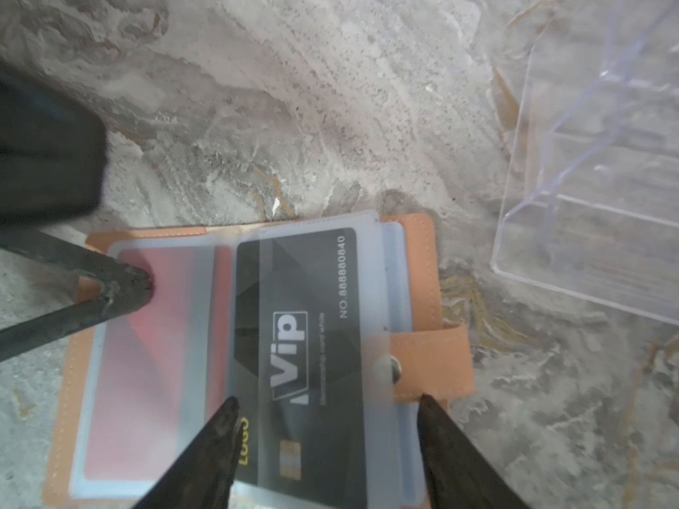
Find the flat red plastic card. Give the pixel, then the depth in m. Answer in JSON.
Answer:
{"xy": [151, 374], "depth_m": 0.115}

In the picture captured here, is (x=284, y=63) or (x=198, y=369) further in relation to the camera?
(x=284, y=63)

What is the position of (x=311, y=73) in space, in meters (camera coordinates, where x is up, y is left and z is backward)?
(0.084, 0.014, -0.141)

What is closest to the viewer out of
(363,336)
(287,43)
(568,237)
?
(363,336)

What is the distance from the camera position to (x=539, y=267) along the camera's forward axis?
4.82 inches

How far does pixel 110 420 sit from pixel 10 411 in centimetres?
5.7

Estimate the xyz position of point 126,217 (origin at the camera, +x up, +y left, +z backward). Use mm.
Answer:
(17, 104, -135)

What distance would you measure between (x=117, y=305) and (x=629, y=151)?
0.225 meters

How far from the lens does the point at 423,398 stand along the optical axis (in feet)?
0.305

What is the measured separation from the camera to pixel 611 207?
0.124 m

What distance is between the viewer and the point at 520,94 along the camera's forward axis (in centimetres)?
13.4

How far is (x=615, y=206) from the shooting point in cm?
12.4

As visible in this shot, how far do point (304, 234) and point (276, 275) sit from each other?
1.9 cm

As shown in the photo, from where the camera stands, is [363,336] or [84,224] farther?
[84,224]

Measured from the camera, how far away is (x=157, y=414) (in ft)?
0.367

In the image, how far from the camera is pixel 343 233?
0.109 meters

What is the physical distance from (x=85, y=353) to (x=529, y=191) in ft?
0.669

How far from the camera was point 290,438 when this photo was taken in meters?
0.099

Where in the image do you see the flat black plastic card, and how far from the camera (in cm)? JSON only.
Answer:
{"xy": [297, 309], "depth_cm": 10.7}

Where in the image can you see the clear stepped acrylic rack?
(624, 198)
